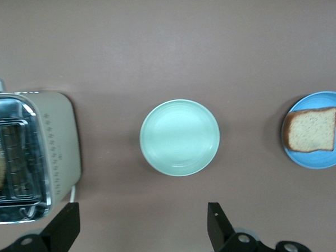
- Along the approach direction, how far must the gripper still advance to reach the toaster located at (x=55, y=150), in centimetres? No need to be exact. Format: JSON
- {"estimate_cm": 27}
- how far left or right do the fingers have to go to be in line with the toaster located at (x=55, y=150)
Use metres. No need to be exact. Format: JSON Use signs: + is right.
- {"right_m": -0.20}
